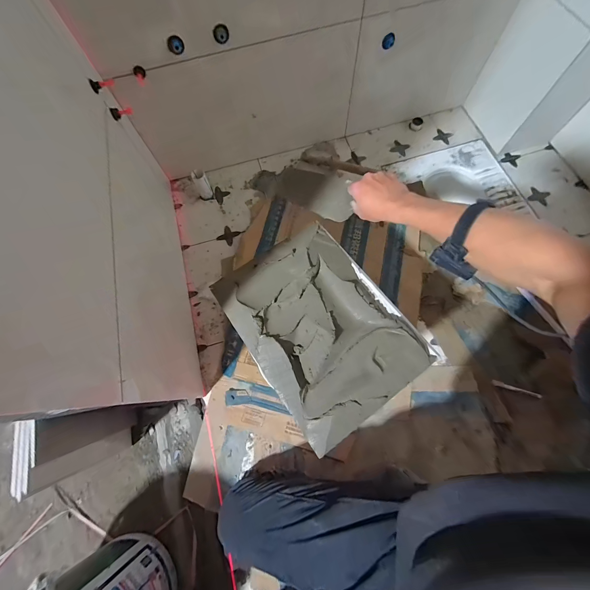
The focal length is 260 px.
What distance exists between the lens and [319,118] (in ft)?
3.488

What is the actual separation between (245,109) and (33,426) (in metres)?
1.144

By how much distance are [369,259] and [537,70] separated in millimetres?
853

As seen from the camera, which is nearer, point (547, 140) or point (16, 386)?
point (16, 386)

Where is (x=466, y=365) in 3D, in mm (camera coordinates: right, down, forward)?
(517, 211, 793)

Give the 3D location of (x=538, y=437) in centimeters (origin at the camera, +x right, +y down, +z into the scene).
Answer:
(65.6, 38.4, 70.8)

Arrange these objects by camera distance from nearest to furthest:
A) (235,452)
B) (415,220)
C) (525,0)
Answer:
(415,220) → (235,452) → (525,0)

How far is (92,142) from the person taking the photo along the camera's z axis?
0.591 m

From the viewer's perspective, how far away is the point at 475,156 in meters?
1.075

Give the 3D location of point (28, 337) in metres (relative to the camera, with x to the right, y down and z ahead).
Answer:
(-0.540, 0.087, 0.532)

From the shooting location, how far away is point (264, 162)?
1127mm

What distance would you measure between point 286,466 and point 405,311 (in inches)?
23.37

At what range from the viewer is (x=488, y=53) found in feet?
3.286

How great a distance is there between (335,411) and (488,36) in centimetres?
143.1

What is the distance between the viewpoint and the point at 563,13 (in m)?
0.760

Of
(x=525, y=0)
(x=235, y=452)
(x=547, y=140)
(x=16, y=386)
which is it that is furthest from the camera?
(x=547, y=140)

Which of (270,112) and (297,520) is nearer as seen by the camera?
(297,520)

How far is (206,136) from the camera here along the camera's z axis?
3.423 feet

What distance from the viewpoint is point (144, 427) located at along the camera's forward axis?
783 millimetres

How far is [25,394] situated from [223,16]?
46.20 inches

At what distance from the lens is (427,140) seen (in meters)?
1.117

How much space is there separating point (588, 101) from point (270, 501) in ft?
5.154

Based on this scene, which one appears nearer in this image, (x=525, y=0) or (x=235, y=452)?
(x=235, y=452)
